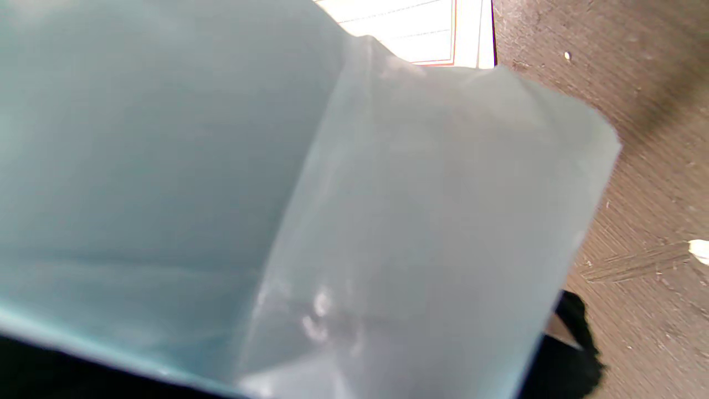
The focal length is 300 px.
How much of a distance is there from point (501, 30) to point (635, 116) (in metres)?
0.074

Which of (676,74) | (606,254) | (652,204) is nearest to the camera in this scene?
(676,74)

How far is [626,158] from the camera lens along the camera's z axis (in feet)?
0.434

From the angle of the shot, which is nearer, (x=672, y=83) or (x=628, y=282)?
(x=672, y=83)

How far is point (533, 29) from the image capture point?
0.469 feet

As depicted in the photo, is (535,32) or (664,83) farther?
(535,32)

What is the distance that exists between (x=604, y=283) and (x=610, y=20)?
0.411ft

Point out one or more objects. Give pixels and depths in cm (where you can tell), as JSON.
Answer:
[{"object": "documents", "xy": [415, 28], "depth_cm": 19.1}, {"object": "small white scrap", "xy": [699, 251]}, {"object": "roll", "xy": [276, 194]}]

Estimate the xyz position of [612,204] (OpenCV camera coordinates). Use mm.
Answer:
(127, -4, 143)

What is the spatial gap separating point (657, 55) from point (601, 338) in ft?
0.482

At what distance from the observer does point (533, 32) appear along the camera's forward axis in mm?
144

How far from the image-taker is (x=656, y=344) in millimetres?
149

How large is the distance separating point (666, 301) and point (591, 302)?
3.3 cm

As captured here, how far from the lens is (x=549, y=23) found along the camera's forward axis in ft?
0.449

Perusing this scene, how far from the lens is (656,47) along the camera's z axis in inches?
4.40

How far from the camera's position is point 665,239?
5.17 inches

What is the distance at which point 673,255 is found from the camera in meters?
0.131

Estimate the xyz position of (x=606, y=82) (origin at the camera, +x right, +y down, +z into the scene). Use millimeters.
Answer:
(111, -55, 128)
